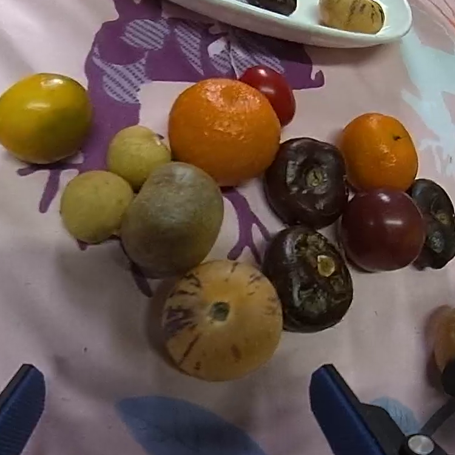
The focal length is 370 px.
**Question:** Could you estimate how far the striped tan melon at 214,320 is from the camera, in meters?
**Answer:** The depth is 0.117 m.

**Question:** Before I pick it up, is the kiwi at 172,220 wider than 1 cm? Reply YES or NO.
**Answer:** YES

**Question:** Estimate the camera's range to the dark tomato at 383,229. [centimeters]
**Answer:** The depth is 13.8 cm.

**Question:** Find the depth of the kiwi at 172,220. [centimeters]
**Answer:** Maybe 12.4 cm.

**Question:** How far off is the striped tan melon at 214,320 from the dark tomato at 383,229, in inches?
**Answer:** 3.3 in

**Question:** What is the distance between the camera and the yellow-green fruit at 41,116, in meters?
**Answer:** Roughly 0.128 m.

